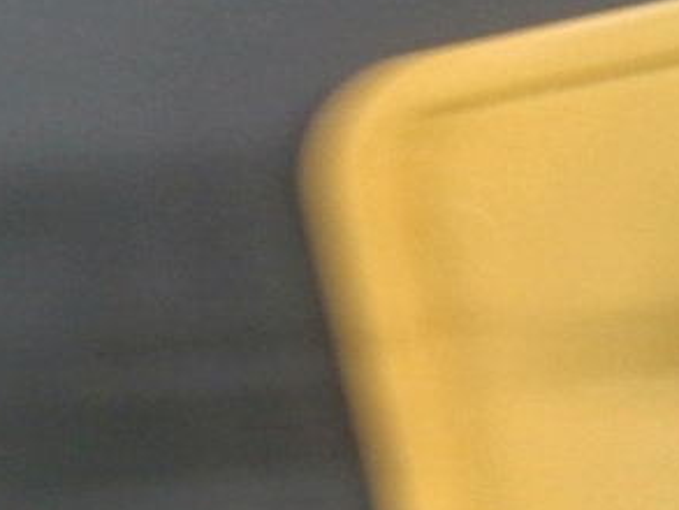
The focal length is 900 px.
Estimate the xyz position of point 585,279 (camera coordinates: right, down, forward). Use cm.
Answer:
(8.2, 0.8, 30.7)

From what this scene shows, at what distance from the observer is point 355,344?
32.0 centimetres

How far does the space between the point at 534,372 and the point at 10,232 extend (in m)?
0.190

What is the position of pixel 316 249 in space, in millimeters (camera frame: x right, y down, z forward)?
(-8, -2, 308)

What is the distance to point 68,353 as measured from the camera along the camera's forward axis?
32.3 cm

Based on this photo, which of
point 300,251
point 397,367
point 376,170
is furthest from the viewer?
point 300,251

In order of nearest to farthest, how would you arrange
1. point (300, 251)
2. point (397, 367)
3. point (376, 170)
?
point (376, 170), point (397, 367), point (300, 251)

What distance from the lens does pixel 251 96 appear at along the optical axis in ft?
0.957

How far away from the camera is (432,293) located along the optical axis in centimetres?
29.7

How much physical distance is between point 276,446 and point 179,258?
0.266 ft

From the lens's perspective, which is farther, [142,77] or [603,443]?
[603,443]

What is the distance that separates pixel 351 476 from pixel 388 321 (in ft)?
0.276

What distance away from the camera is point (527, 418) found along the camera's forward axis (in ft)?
1.066

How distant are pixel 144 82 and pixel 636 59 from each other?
150 millimetres

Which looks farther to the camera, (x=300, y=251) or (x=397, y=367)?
(x=300, y=251)

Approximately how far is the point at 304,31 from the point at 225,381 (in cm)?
12.7

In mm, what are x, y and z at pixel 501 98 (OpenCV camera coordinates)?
(50, -49, 286)

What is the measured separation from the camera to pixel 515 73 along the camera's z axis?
0.846 ft

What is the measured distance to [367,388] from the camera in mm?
325

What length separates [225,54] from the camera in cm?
28.8

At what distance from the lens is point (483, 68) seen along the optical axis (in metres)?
0.257

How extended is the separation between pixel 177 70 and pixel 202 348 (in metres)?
0.099

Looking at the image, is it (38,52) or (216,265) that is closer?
(38,52)
